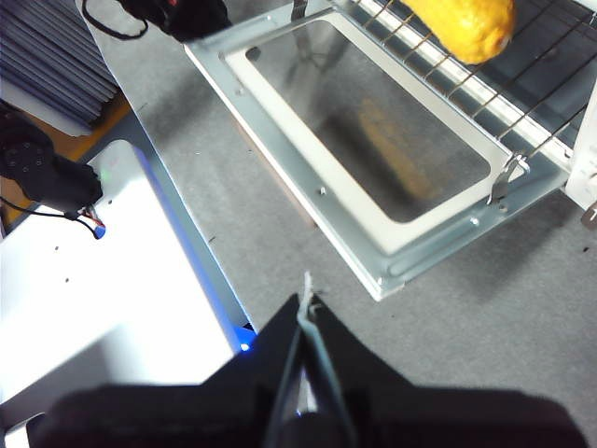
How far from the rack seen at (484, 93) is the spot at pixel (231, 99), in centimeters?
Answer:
20.7 cm
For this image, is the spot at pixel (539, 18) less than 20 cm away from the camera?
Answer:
No
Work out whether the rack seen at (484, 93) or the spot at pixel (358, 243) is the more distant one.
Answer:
The rack seen at (484, 93)
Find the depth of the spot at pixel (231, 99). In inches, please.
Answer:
12.9 in
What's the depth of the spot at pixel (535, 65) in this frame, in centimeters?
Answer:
34.9 cm
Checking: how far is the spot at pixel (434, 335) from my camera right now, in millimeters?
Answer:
330 mm
